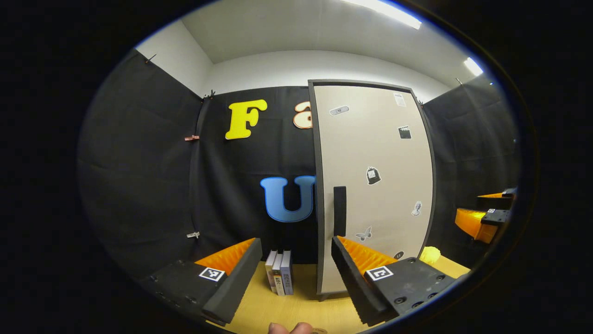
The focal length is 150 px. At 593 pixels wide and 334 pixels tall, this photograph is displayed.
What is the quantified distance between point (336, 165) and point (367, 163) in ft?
0.28

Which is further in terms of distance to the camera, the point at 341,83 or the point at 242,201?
the point at 242,201

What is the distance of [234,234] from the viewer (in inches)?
31.51

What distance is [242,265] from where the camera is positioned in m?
0.09

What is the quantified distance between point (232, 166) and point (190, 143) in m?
0.37

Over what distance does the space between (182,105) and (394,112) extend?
114.1cm

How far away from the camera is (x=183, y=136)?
73.7 cm

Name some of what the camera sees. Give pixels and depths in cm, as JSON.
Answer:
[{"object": "handle", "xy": [339, 211], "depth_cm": 32.9}]

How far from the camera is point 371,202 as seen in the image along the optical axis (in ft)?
1.11

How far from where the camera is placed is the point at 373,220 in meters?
0.33

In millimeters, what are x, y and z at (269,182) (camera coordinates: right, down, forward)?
(-141, 90, 823)

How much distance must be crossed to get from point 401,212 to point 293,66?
4.368 ft

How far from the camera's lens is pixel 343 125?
371mm

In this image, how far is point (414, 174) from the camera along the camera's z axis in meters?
0.33

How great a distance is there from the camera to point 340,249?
0.370ft

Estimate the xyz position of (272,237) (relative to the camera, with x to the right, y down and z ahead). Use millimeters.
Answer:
(-134, 469, 799)

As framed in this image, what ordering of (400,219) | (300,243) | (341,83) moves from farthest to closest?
(300,243), (341,83), (400,219)

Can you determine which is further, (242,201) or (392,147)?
(242,201)
